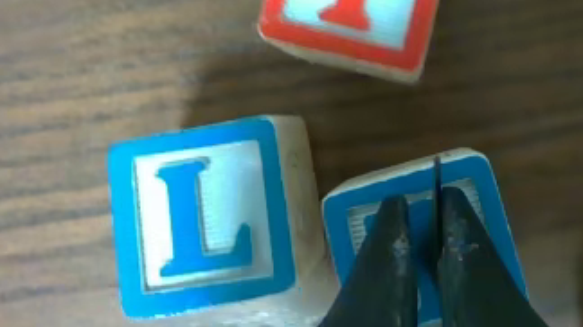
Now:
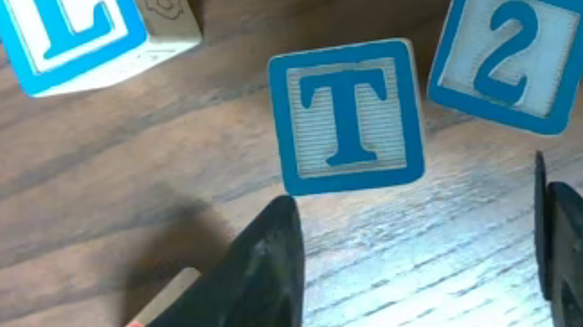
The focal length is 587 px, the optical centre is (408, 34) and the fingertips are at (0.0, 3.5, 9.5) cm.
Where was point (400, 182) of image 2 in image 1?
out of view
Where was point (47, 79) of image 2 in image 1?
[155, 303]
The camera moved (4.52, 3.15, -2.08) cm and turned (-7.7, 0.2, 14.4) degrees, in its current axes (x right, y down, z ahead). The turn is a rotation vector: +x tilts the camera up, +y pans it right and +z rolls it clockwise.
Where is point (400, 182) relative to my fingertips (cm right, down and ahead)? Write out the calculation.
Same point in image 1: out of view, so can't triangulate
Depth ≈ 12.0 cm
Right of the camera = (x − centre x) × depth ÷ focal length = (400 − 408) × 12.0 ÷ 587 = -0.2 cm
Down from the camera = (y − centre y) × depth ÷ focal length = (182 − 34) × 12.0 ÷ 587 = 3.0 cm
From the fingertips = (right, down, depth) − fingertips = (-0.2, 3.0, 12.0) − (0.0, 3.5, 9.5) = (-0.2, -0.5, 2.5) cm
Would closing now pinch that exact spot? no
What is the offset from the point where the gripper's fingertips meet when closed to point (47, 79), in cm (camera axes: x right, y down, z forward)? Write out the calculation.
Same point in image 1: (155, 303)
Lens distortion: small
With the camera's turn undone = (155, 303) rotated by (7.7, -0.2, -14.4) degrees = (228, 264)
Shift in y = 264 − 79 = 185 px
Pixels from centre = 264 − 34 = 230 px
Depth = (focal length × move down − pixels from centre × move ahead) ÷ shift = (587 × 3.15 − 230 × (-2.08)) ÷ 185 = (1849.05 − (-478.4)) ÷ 185 = 2327.45 ÷ 185 = 12.6 cm
Right of the camera = (x − centre x) × depth ÷ focal length = (47 − 408) × 12.6 ÷ 587 = -7.7 cm
Down from the camera = (y − centre y) × depth ÷ focal length = (79 − 34) × 12.6 ÷ 587 = 1.0 cm
From the fingertips = (right, down, depth) − fingertips = (-7.7, 1.0, 12.6) − (0.0, 3.5, 9.5) = (-7.7, -2.5, 3.1) cm
Would closing now pinch that exact spot? no
